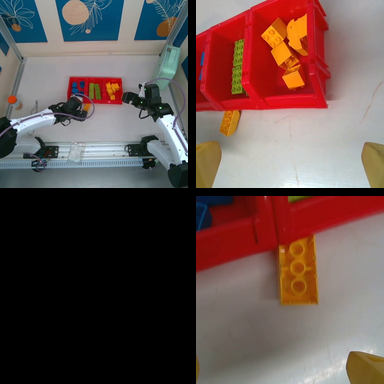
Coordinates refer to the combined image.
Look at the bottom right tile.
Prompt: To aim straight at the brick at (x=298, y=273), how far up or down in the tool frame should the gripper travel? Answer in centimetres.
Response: 2.9 centimetres up

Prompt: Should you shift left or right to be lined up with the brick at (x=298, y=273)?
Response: Right

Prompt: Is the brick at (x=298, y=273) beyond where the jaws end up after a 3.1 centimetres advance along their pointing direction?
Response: Yes

